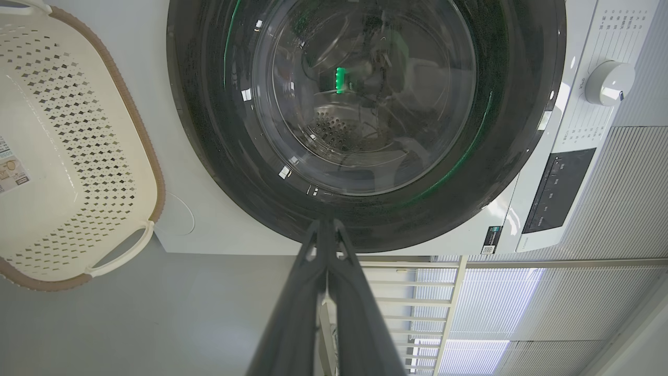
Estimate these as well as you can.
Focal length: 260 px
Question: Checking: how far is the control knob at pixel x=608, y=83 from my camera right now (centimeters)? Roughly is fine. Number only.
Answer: 27

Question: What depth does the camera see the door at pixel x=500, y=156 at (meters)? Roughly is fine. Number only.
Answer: 0.30

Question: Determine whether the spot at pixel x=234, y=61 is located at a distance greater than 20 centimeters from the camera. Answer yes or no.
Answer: yes

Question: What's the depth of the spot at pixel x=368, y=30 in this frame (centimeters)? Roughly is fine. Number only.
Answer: 31

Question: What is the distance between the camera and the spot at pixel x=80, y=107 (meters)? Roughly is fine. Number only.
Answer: 0.34

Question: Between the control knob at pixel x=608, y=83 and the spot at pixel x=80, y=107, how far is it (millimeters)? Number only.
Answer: 658

